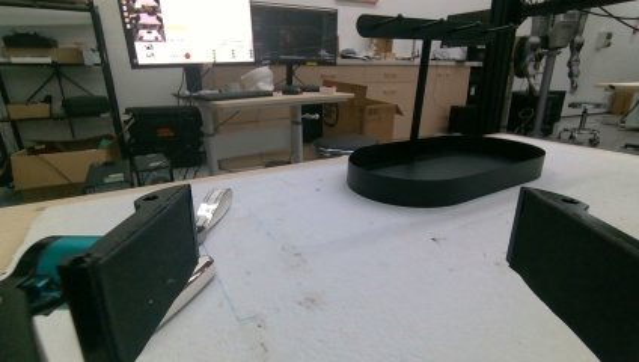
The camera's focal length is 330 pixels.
Let me know the depth of pixel (418,296). Round it.
Answer:
roughly 0.2m
Estimate the true distance between pixel (64,103) and pixel (415,341). Round it.
Answer:
roughly 3.2m
Distance from camera to pixel (329,74): does it exceed 5.1m? Return a boolean.
Answer:
false
At what distance from the camera does pixel (415,341) appear? Round it.
Answer:
roughly 0.2m
Report the depth value at pixel (145,44). Round it.
Answer:
roughly 1.5m
